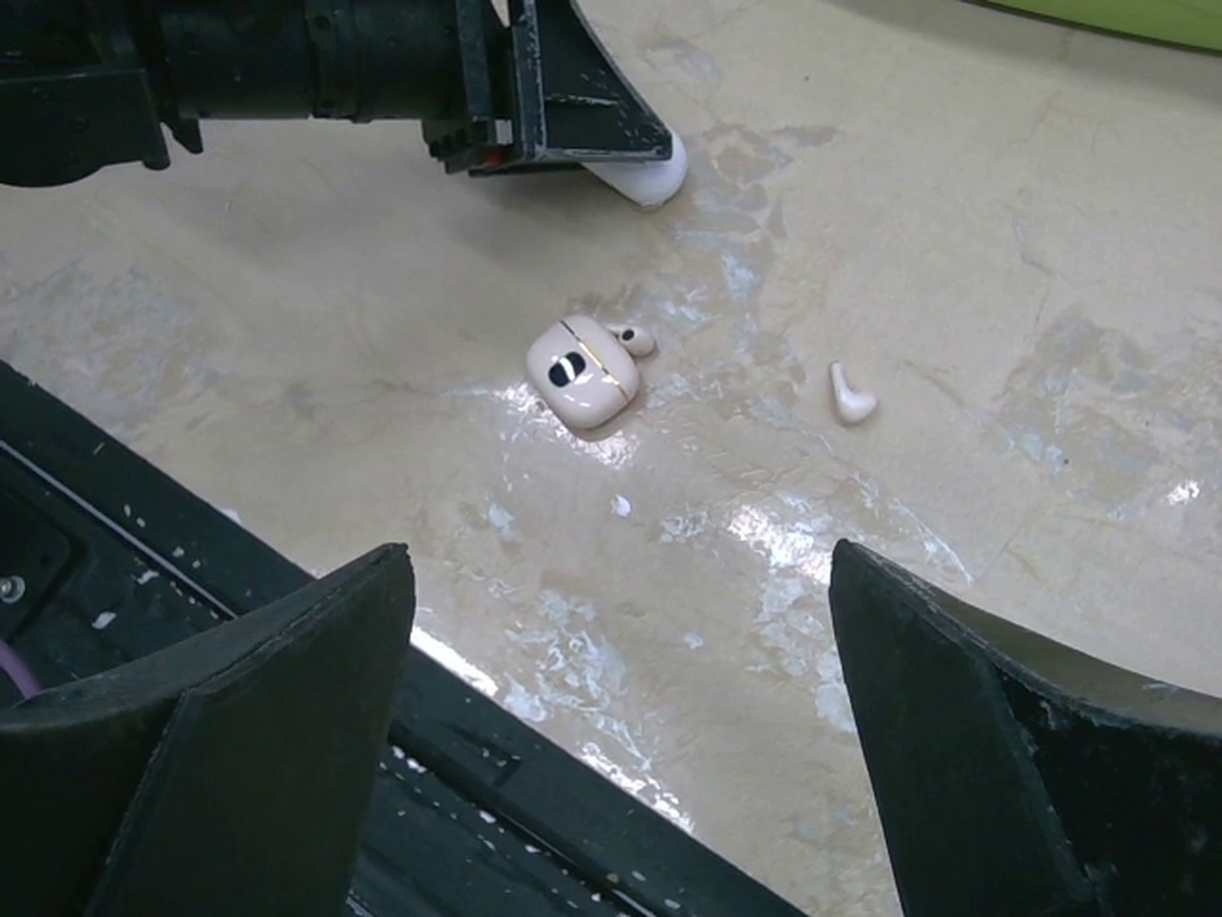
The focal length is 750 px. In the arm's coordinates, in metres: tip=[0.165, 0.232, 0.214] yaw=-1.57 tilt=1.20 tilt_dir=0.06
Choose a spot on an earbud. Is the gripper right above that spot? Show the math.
Earbud: at (638, 342)
Going straight down, the gripper lands at: (690, 647)
Gap right in the picture ≈ -0.019 m
Gap up in the picture ≈ 0.142 m
Picture right, in the arm's axes = (cos(yaw), sin(yaw)) = (cos(-1.57), sin(-1.57)) = (0.001, -1.000)
Picture up, in the arm's axes = (-sin(yaw), cos(yaw)) = (1.000, 0.001)
Move = gap right × picture right + gap up × picture up = -0.019 × (0.001, -1.000) + 0.142 × (1.000, 0.001) = (0.142, 0.019) m
Goal = tip + move = (0.165, 0.232) + (0.142, 0.019) = (0.307, 0.251) m
Length of the move = √(0.142² + 0.019²) = 0.143 m
Lined up (within 0.02 m)? 0.143 ≥ 0.02, so no
